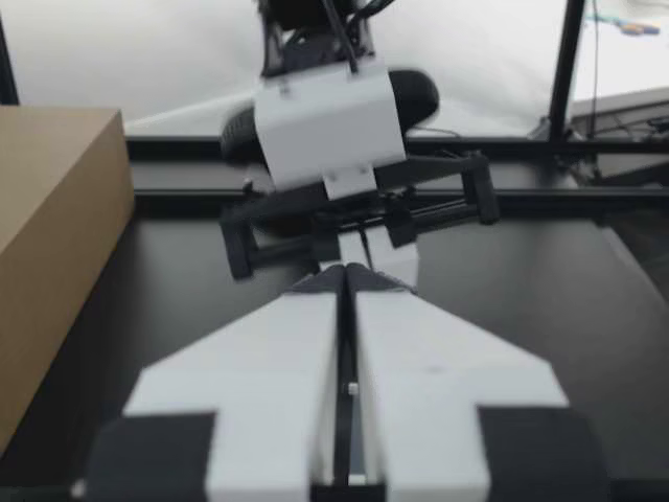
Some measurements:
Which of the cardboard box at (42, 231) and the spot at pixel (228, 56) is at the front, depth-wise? Pretty sure it's the cardboard box at (42, 231).
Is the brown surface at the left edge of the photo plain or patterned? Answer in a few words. Plain, no visible pattern
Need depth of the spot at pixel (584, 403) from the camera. 51.2 cm.
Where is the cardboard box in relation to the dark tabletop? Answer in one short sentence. The cardboard box is on the left side of the dark tabletop.
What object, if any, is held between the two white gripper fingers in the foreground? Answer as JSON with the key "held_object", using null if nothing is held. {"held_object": null}
